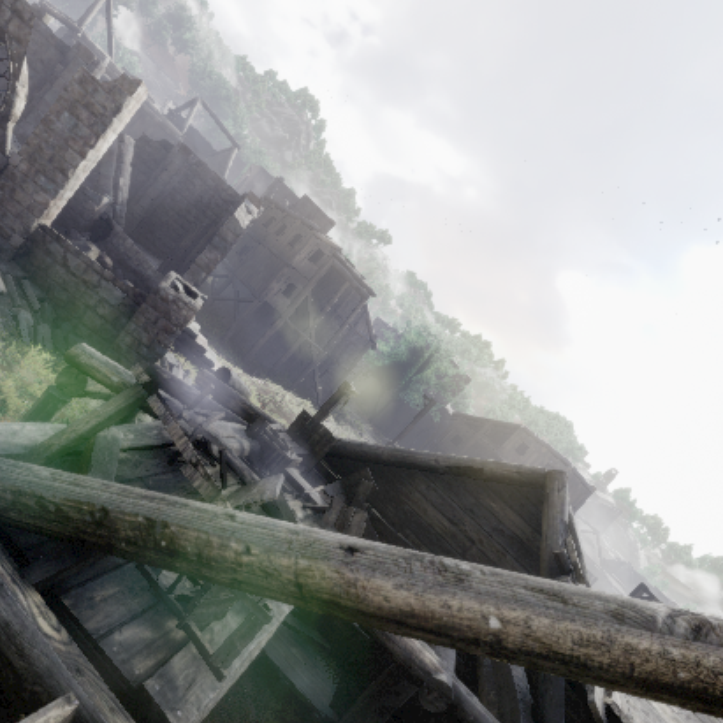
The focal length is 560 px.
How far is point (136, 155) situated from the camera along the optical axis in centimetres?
3173

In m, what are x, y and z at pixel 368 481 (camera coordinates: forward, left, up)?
(11.43, -0.09, -2.45)

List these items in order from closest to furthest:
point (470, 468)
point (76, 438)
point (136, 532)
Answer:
point (136, 532) → point (76, 438) → point (470, 468)

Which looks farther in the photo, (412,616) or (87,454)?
(87,454)

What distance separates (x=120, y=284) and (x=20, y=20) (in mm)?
6719

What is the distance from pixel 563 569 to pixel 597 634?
794 cm

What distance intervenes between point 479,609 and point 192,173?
34021 millimetres

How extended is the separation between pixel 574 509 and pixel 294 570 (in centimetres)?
4702

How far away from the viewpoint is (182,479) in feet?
21.3

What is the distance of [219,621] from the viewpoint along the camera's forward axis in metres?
4.48

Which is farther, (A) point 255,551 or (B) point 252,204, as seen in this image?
(B) point 252,204

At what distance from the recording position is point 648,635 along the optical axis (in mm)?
2681

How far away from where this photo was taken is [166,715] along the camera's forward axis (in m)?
3.30

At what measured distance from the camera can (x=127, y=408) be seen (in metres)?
4.68

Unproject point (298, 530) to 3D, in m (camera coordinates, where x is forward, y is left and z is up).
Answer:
(3.13, 0.37, -0.96)

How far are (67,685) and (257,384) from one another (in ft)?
107

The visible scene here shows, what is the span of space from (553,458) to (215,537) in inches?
1768

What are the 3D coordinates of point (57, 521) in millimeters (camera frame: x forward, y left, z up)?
(3232, 1882, -989)

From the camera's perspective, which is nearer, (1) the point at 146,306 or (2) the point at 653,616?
(2) the point at 653,616

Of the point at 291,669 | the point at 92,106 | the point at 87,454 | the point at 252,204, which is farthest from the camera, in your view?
the point at 252,204

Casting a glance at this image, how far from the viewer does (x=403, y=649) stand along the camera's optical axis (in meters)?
7.37

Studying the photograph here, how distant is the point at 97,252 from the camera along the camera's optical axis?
59.6 feet

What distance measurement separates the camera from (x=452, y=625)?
2783 millimetres
